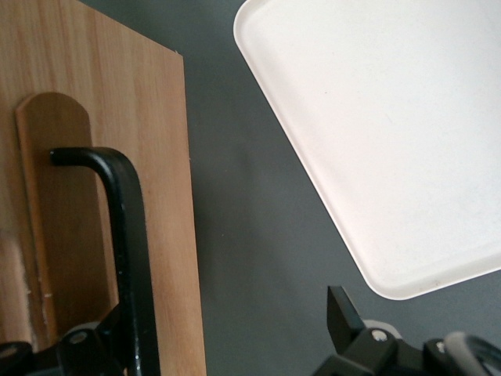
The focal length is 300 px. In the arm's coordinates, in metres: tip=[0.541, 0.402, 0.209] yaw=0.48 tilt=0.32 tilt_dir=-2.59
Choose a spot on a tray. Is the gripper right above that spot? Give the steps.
Tray: pixel (381, 90)
Where the gripper would land: (305, 204)
Error right in the image ≈ 0.081 m
Error up in the image ≈ 0.128 m
Image right, in the arm's axes = (cos(yaw), sin(yaw)) = (cos(0.48), sin(0.48)) = (0.887, 0.462)
Image up, in the arm's axes = (-sin(yaw), cos(yaw)) = (-0.462, 0.887)
Move = error right × image right + error up × image up = 0.081 × (0.887, 0.462) + 0.128 × (-0.462, 0.887) = (0.013, 0.151) m
Target = tip + move = (0.541, 0.402) + (0.013, 0.151) = (0.554, 0.553) m
Distance to move = √(0.013² + 0.151²) = 0.152 m
Lined up (within 0.02 m)? 0.152 ≥ 0.02, so no
